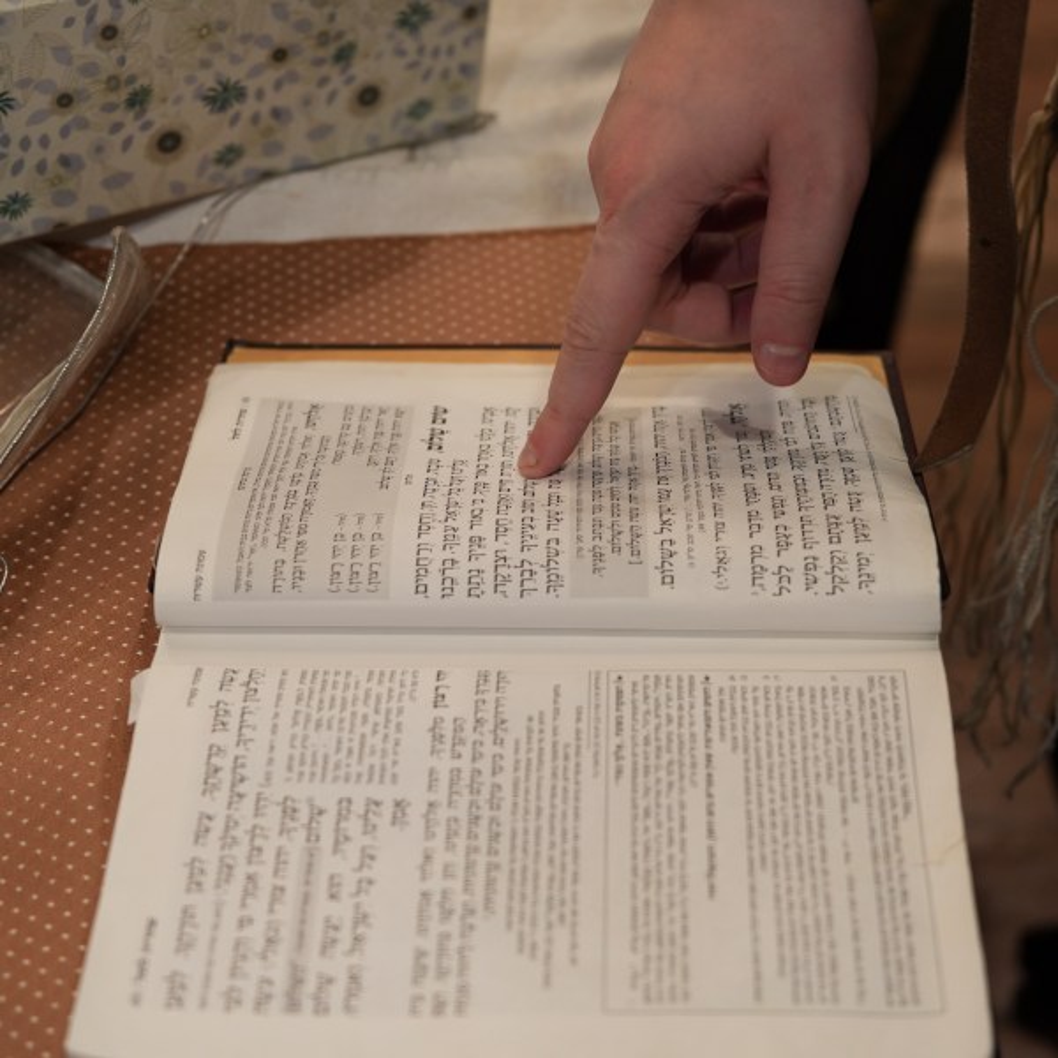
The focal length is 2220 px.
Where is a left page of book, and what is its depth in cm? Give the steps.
Location: (563, 538)
Edges: (177, 496), (928, 517)
Size in pixels = √((928 - 177)² + (517 - 496)²) = 751 px
Actual size ≈ 21.3 cm
Depth = focal length × actual size / size in pixels = 2220 × 21.3 / 751 = 63.0 cm
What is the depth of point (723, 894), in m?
0.56
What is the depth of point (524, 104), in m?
0.81
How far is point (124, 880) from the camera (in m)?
0.57
